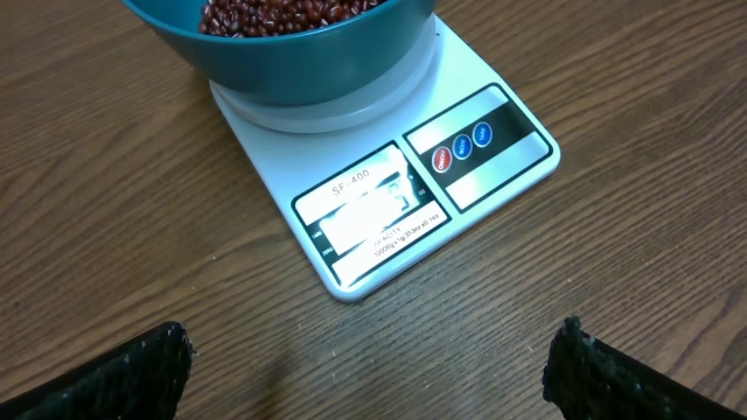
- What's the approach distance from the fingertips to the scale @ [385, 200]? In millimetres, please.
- About 116 mm.
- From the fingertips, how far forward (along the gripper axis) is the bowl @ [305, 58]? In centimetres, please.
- Something like 9.4 cm.
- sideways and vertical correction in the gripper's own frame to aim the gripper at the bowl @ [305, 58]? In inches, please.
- Move 1.1 in left and 2.4 in up.
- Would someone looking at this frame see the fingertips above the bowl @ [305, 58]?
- Nope.
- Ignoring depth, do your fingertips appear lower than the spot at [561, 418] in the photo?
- Nope.
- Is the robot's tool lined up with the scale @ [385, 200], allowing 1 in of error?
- Yep.
